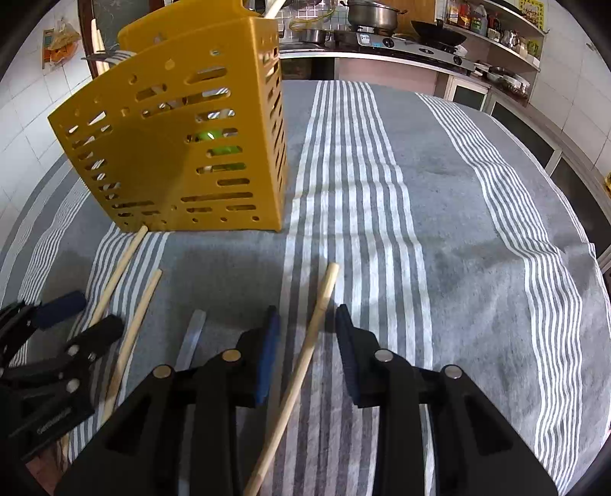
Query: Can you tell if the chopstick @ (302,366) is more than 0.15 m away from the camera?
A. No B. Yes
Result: A. No
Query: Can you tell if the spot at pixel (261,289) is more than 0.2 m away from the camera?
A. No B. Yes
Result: A. No
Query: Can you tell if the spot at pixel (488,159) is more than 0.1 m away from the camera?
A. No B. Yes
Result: B. Yes
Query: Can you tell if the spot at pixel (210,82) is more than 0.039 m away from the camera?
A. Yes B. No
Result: A. Yes
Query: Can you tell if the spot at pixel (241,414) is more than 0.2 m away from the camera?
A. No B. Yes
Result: A. No
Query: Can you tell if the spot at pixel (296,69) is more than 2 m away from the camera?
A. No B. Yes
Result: A. No
